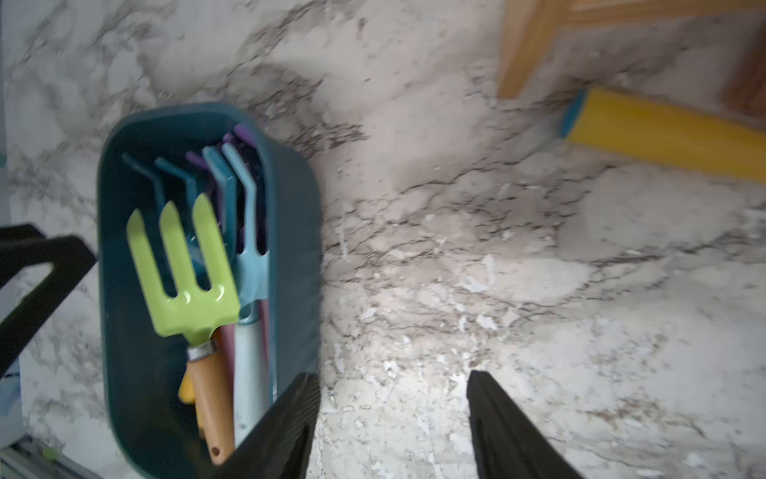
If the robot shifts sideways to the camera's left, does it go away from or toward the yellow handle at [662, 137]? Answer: away from
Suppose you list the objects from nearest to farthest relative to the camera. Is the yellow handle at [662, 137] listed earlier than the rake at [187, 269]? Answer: yes
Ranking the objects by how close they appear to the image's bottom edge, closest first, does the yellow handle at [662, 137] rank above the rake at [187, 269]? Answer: no
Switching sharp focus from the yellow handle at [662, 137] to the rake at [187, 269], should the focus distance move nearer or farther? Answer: farther
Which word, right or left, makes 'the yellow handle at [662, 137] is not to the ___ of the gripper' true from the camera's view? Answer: left
